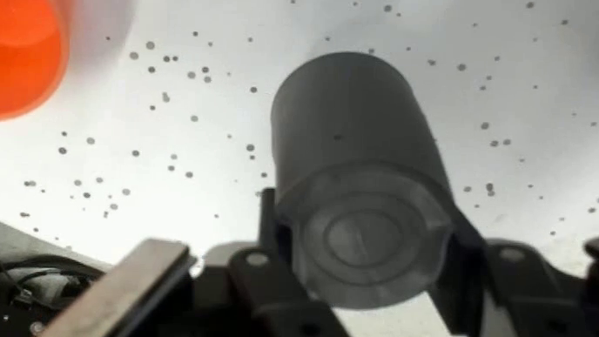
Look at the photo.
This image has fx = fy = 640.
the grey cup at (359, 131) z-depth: 15 centimetres.
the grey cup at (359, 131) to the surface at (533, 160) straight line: 12 centimetres.
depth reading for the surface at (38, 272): 96 centimetres.
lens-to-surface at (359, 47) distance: 22 centimetres.
